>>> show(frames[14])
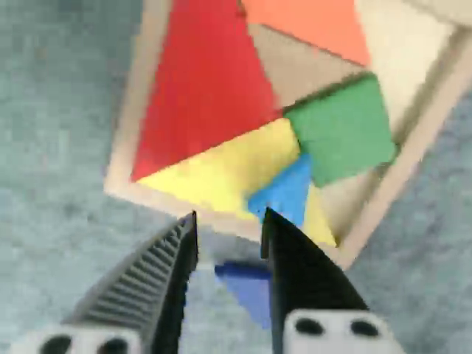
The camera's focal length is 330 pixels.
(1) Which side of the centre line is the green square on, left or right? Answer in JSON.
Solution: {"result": "right"}
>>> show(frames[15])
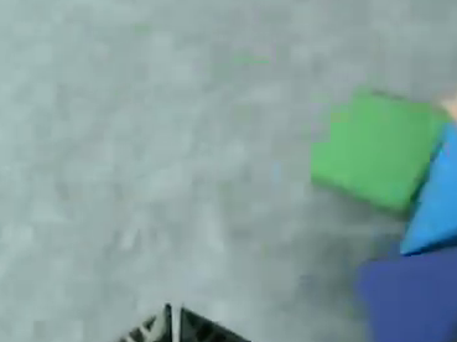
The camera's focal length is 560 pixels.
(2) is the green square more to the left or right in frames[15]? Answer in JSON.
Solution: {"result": "right"}
